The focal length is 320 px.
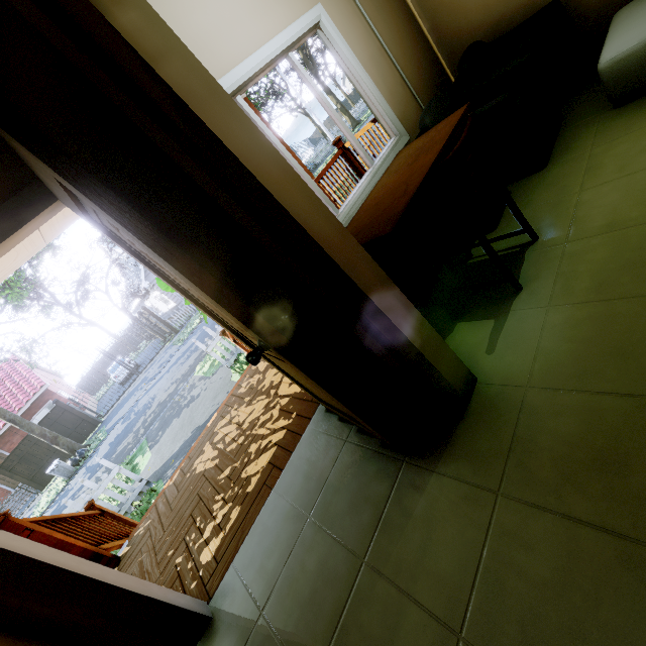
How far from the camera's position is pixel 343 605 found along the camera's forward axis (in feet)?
4.79

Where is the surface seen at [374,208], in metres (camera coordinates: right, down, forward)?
(0.36, -0.80, 2.26)

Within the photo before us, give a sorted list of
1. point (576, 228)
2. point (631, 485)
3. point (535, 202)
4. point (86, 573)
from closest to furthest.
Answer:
point (631, 485), point (86, 573), point (576, 228), point (535, 202)

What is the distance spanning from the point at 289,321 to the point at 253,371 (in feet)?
9.64

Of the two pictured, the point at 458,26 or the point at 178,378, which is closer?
the point at 458,26

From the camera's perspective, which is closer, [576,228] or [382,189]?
[576,228]

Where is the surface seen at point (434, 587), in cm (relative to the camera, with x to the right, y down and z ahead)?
(43, 103, 126)

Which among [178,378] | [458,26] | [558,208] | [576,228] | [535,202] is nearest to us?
[576,228]

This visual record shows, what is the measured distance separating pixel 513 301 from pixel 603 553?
49.9 inches

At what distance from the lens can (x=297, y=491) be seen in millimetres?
2158

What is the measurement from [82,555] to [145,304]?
2945 centimetres

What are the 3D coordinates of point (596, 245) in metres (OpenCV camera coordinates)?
(1.49, -0.42, 1.76)

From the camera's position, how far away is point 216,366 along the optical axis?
9117 mm

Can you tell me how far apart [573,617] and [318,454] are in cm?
150

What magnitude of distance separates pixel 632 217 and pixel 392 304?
1454 millimetres

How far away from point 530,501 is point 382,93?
3589 mm

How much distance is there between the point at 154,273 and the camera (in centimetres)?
183

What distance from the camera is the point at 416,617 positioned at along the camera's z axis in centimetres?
124

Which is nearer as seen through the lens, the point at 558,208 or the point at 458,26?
the point at 558,208

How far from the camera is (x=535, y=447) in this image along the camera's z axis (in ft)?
4.36

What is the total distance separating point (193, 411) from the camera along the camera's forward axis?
7938 millimetres

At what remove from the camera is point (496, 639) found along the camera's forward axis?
1.05 metres

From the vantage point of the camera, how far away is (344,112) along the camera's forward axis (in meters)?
27.5
